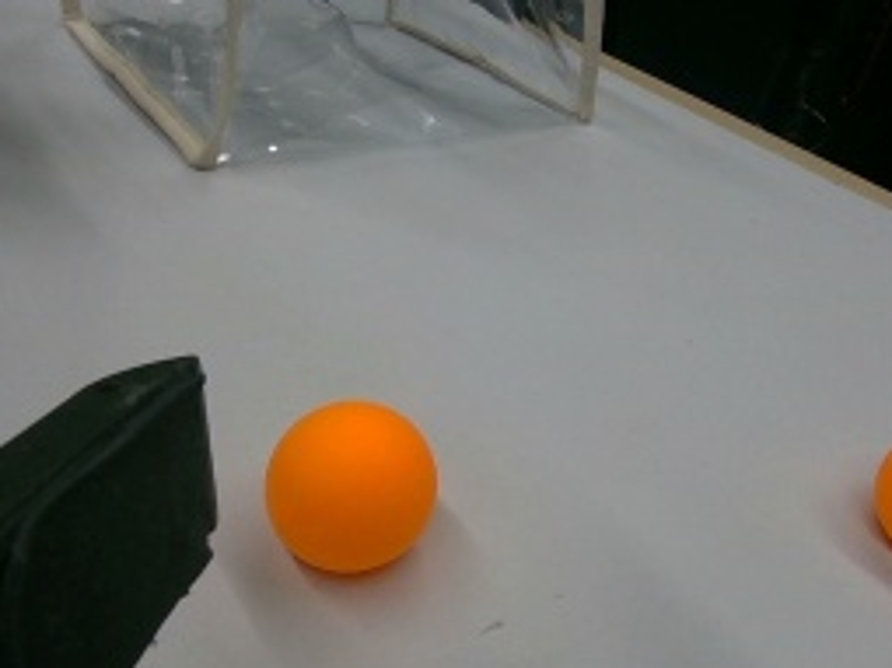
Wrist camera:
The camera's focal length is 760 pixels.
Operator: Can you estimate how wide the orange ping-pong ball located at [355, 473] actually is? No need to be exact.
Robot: Probably around 0.04 metres.
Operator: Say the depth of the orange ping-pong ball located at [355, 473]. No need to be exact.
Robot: The depth is 0.17 metres.
